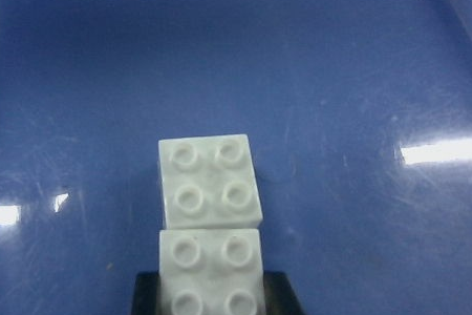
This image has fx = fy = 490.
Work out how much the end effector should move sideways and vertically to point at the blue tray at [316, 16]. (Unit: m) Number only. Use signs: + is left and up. [-0.054, 0.104]
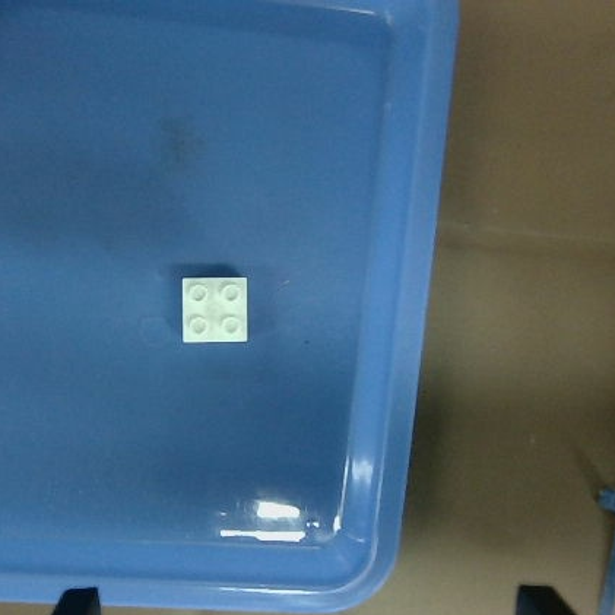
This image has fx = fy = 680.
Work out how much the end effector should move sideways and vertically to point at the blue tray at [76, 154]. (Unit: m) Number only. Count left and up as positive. [0.112, 0.144]
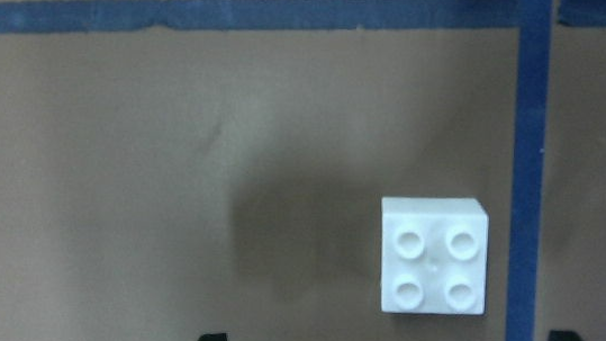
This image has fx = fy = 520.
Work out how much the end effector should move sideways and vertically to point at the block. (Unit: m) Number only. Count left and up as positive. [-0.012, 0.032]
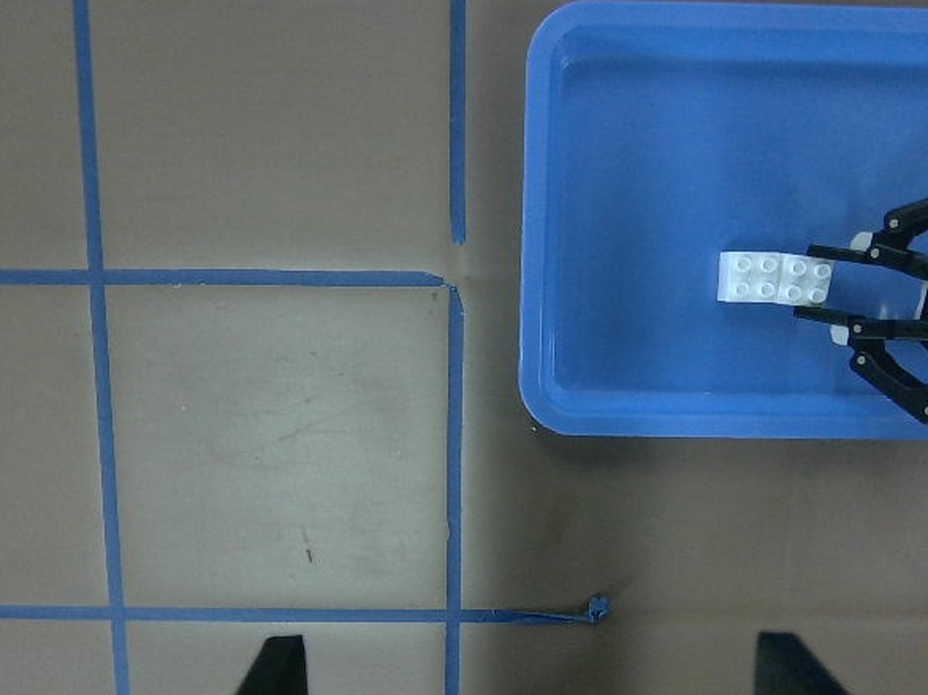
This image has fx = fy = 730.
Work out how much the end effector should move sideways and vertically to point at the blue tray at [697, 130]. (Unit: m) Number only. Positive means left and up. [-0.130, 0.184]
